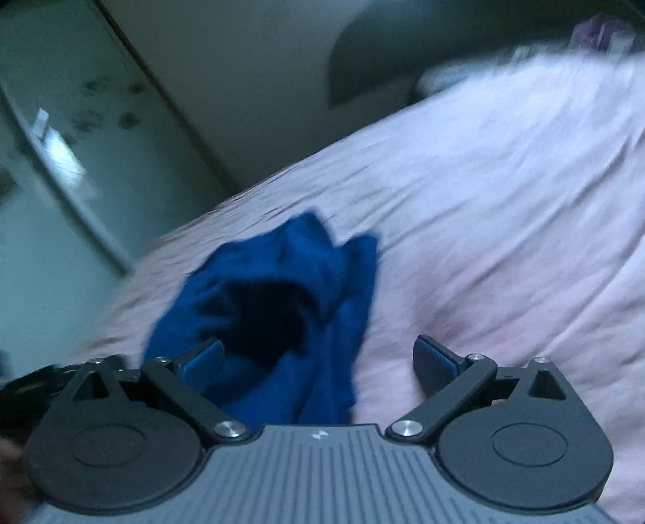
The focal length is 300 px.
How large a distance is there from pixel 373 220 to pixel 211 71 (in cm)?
142.9

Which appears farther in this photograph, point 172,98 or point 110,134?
point 172,98

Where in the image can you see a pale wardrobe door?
(53, 161)

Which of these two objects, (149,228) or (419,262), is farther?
(149,228)

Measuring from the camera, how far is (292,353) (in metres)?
0.165

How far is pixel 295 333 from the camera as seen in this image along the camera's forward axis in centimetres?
17.1

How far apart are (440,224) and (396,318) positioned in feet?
0.290

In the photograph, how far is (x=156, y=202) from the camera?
3.901 feet

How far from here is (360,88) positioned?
1.131 m

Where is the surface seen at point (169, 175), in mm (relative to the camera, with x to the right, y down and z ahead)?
(-753, -461, 1282)

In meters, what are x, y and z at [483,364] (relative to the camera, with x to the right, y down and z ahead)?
(0.052, 0.031, 0.084)

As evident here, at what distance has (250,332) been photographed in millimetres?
175

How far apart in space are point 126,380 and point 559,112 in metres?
0.425

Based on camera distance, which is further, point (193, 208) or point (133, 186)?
point (193, 208)

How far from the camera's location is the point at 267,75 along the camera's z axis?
1167mm

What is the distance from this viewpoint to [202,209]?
143.0cm

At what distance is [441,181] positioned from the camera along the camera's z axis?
0.850ft

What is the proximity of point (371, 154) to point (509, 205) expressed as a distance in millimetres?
268
